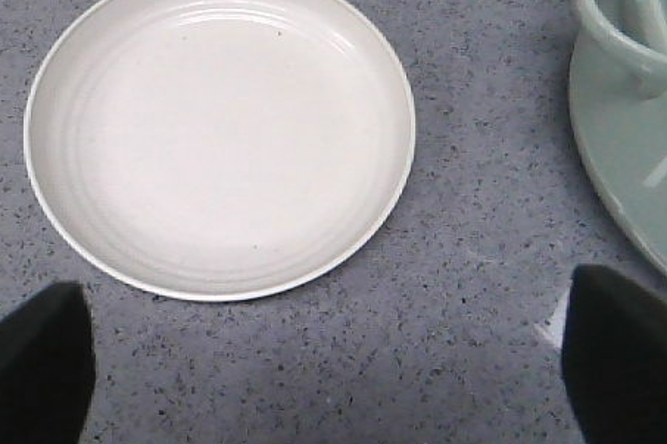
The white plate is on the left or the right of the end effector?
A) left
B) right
A)
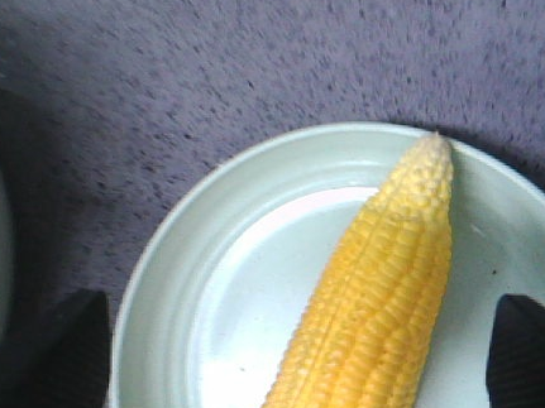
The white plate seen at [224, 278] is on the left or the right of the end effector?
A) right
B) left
B)
